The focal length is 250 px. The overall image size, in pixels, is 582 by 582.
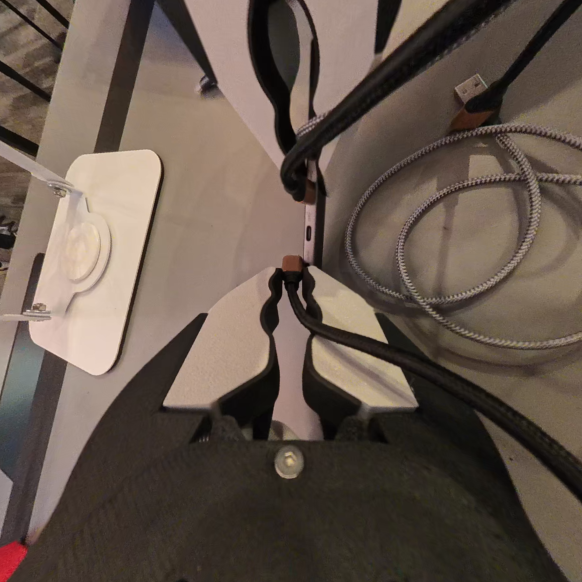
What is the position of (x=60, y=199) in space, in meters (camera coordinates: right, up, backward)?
(-0.281, 0.112, -0.301)

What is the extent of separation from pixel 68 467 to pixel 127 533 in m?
0.307

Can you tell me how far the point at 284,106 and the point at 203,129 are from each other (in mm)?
158

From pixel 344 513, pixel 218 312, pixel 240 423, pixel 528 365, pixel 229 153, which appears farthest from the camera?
pixel 229 153

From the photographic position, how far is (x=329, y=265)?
0.165 meters

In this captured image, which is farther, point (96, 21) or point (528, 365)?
point (96, 21)

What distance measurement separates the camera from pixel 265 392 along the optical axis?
7.1 centimetres

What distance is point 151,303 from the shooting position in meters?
0.224

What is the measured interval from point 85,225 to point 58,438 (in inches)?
8.68

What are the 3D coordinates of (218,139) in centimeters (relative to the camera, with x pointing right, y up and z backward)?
(-6.4, 13.3, -21.6)

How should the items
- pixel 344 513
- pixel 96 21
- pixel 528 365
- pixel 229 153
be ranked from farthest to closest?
pixel 96 21
pixel 229 153
pixel 528 365
pixel 344 513

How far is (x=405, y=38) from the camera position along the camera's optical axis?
0.164 m

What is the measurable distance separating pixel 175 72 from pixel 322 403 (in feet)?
1.103

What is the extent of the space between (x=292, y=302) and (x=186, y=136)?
22.0cm

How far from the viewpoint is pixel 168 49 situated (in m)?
0.258

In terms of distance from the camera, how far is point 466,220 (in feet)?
0.451

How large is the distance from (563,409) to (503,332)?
0.040m

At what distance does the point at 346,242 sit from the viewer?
158mm

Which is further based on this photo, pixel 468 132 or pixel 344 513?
pixel 468 132

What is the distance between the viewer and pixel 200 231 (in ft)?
0.697

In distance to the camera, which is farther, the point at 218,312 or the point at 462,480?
the point at 218,312

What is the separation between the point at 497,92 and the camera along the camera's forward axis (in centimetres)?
12.7

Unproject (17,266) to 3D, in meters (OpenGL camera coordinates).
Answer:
(-0.366, 0.034, -0.329)
